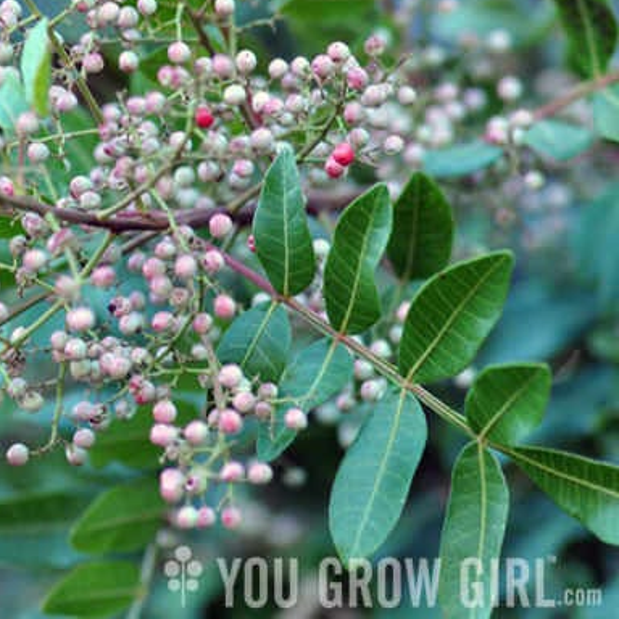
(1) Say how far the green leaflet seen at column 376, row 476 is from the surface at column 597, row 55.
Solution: 6.9 inches.
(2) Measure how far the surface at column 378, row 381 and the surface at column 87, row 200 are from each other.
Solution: 3.6 inches.
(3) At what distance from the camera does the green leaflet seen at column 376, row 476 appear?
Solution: 13.8 inches.
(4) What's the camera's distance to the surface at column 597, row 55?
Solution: 17.6 inches.
